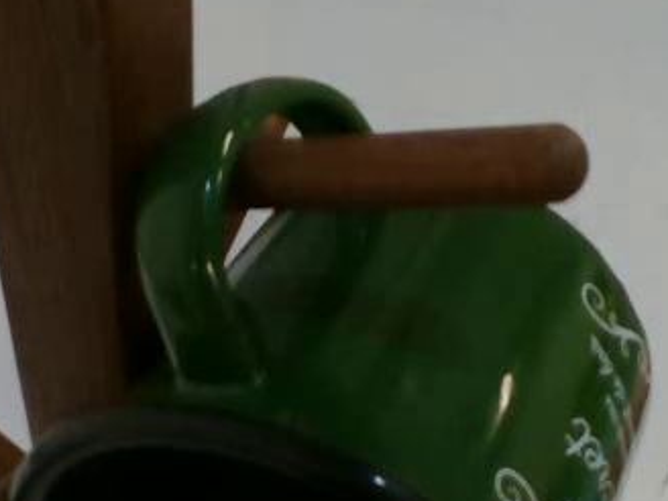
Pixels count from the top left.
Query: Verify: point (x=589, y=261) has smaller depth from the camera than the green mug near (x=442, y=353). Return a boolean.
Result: False
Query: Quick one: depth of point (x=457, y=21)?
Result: About 638 millimeters
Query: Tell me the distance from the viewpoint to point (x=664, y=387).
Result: About 498 millimeters
